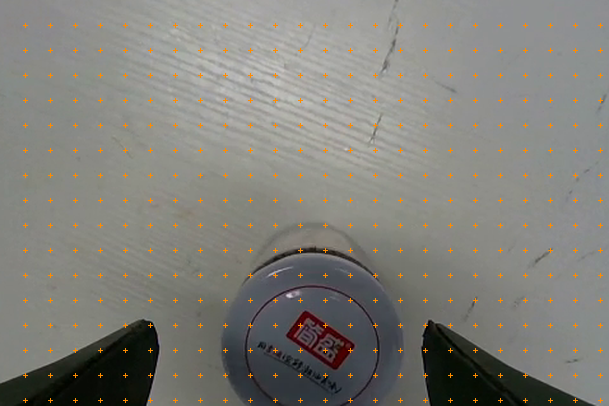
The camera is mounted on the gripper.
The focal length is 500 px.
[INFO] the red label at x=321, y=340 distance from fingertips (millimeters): 18
